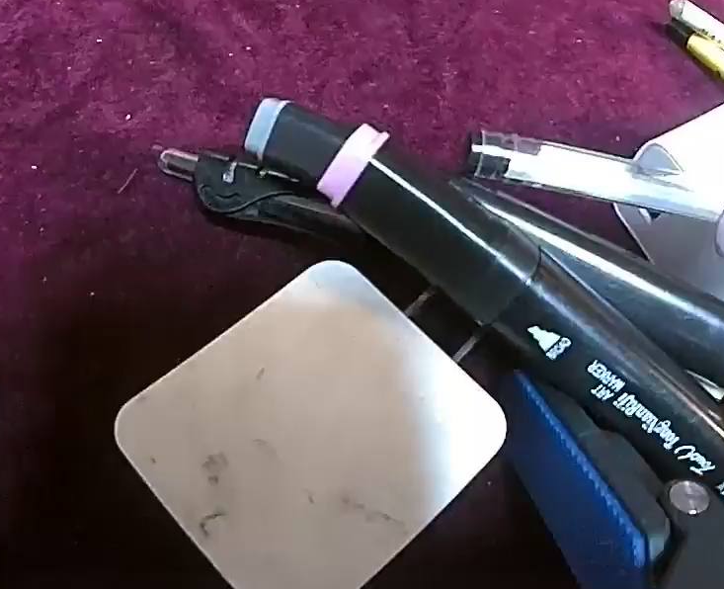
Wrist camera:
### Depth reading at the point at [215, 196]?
About 0.125 m

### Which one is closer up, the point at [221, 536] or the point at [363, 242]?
The point at [221, 536]

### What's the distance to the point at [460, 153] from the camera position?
About 0.151 m

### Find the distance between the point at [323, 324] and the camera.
About 0.099 m

